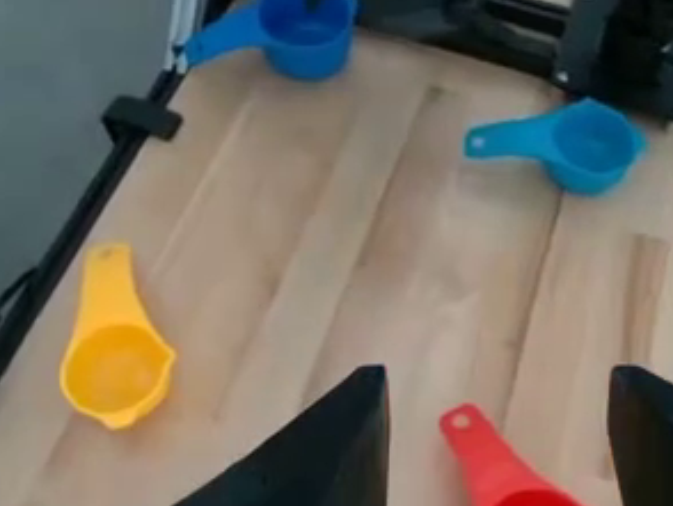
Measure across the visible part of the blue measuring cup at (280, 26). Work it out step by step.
Physical size ≈ 10.8 cm
Edges: (219, 20), (351, 34)
Apparent size = √((351 − 219)² + (34 − 20)²) = 133 px
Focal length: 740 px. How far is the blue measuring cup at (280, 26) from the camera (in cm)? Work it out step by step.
Depth = focal length × physical size ÷ apparent size = 740 × 10.8 ÷ 133 = 60.1 cm
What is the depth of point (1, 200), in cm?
149.8
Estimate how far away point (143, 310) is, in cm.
53.3
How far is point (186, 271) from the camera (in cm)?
55.0
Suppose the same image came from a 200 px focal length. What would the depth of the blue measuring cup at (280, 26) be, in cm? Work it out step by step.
Depth = focal length × physical size ÷ apparent size = 200 × 10.8 ÷ 133 = 16.2 cm
